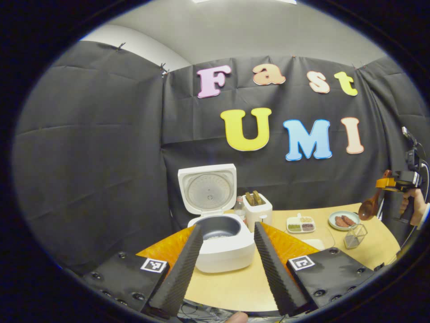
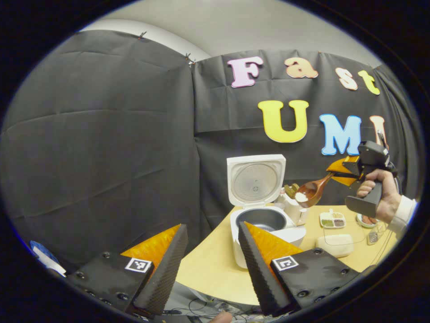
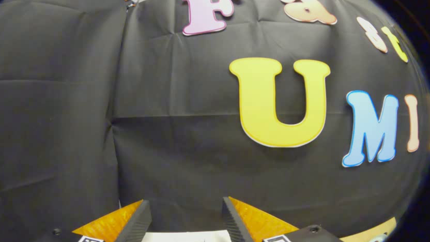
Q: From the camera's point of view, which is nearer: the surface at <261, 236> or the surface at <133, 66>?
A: the surface at <261, 236>
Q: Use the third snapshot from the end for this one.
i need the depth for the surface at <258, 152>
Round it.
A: 97 cm
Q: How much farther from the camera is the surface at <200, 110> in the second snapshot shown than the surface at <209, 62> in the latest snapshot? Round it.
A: 53 cm
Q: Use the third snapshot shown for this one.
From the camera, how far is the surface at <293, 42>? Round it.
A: 52 cm
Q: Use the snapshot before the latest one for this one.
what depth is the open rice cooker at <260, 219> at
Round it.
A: 61 cm
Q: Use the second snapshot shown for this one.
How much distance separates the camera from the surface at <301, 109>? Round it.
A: 80 cm
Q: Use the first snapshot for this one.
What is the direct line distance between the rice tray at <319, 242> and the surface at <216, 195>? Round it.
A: 59 cm
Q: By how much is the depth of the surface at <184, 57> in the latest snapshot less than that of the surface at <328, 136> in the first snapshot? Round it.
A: 13 cm
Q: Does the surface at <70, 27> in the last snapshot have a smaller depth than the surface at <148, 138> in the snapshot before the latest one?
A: yes
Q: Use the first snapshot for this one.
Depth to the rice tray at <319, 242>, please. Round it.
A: 43 cm
